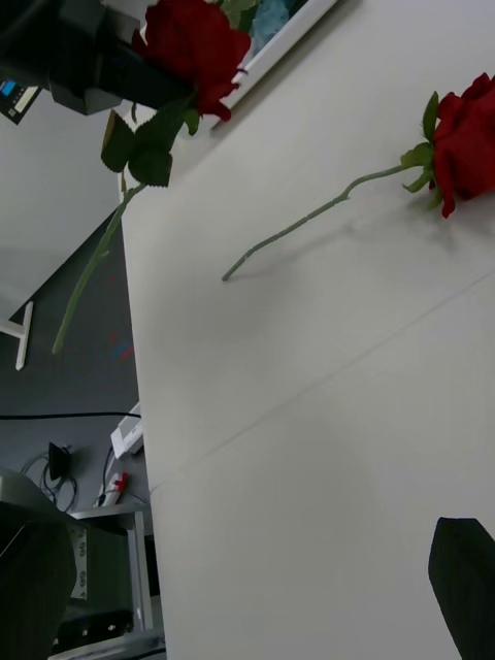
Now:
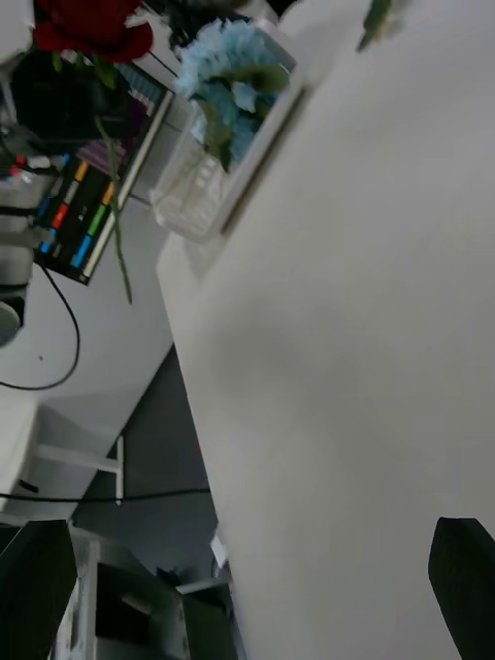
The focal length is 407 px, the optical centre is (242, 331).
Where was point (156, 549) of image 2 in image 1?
[52, 423]
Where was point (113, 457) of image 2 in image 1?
[19, 322]
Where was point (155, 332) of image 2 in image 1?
[89, 200]
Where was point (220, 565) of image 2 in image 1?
[116, 456]
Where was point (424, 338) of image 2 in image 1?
[462, 393]
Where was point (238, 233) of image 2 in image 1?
[235, 141]
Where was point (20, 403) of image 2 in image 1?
out of view
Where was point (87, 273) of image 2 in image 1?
[19, 108]
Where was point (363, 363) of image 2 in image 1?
[373, 387]
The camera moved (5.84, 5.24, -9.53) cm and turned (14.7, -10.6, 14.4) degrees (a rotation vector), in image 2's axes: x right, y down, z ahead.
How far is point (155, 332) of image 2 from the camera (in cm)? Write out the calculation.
Match in image 1: (89, 200)
Lens distortion: small
With the camera's turn undone = (89, 200) rotated by (-14.7, 10.6, -14.4) degrees = (161, 341)
Parallax in y = 341 - 332 = 9 px, too small to triangulate
Estimated depth: about 293.0 cm
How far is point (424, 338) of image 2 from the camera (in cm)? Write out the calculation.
Match in image 1: (462, 393)
Lens distortion: small
With the camera's turn undone = (462, 393) rotated by (-14.7, 10.6, -14.4) degrees = (615, 441)
Parallax in x = 615 - 424 = 191 px
Pixels from centre = 615 - 242 = 373 px
Depth = (focal length * move right - pixels from centre * move ahead) / parallax = (407 * 5.84 - 373 * (-9.53)) / 191 = (2376.88 - (-3554.69)) / 191 = 5931.57 / 191 = 31.1 cm
